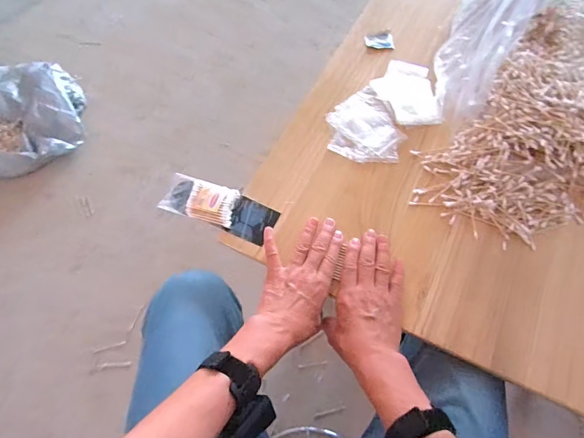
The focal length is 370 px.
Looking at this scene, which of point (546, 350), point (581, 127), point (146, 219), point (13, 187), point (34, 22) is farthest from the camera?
point (34, 22)

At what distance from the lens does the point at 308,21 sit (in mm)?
1473

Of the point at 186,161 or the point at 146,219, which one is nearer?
the point at 146,219

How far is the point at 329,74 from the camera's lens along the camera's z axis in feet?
2.218

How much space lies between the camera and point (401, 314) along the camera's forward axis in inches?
18.62

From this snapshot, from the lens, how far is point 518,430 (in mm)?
880

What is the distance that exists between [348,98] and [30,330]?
3.184ft

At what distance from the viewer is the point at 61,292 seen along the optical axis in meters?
1.007

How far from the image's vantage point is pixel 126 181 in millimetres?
1189

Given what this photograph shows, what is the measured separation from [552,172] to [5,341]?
1245 millimetres

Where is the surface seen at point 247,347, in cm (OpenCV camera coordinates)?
(-4.5, 12.9, 37.8)

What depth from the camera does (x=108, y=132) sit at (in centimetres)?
126.0

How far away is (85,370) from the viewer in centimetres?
92.1

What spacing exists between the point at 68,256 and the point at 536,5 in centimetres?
119.7

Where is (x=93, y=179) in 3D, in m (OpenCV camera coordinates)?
(-0.642, -0.126, 1.213)

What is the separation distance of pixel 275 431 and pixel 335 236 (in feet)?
1.980

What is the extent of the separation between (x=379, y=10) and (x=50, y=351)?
1097mm

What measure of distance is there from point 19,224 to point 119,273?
16.49 inches

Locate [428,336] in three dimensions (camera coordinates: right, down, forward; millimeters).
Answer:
(169, 145, 464)

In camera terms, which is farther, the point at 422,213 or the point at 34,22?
the point at 34,22

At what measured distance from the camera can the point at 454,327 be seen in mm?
467

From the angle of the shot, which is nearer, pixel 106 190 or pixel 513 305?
pixel 513 305

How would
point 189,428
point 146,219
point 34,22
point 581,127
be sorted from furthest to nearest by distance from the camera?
point 34,22
point 146,219
point 581,127
point 189,428
